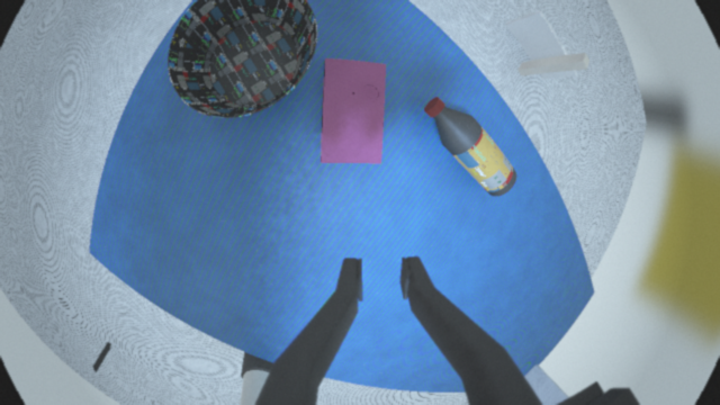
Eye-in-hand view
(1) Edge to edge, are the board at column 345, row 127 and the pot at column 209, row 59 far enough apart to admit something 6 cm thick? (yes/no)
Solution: No
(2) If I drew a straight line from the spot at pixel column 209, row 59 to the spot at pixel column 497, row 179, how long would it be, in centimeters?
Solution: 47
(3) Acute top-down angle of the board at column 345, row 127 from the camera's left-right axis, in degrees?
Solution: 87
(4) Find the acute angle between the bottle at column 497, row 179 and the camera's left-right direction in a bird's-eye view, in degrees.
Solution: 37
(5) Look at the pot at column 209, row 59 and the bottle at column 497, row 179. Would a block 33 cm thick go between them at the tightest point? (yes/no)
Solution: No
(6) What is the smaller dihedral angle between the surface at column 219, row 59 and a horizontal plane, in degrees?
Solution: 0
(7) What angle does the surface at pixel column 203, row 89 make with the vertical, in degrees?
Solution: 17
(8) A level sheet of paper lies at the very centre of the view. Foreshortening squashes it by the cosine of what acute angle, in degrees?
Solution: 21
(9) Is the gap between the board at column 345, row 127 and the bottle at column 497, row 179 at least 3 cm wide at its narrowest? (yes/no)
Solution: Yes
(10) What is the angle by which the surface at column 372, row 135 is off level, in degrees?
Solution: 0
